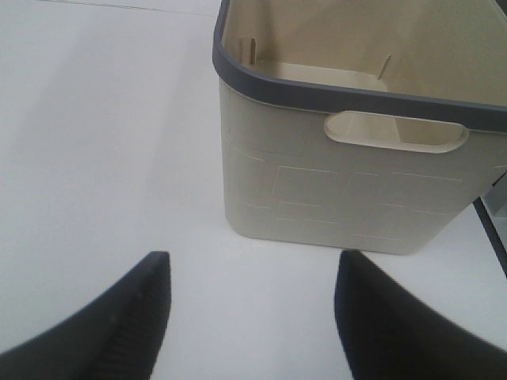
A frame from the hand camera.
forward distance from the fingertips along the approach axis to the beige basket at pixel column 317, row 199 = 205 mm.
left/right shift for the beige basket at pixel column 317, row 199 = Right 58 mm.
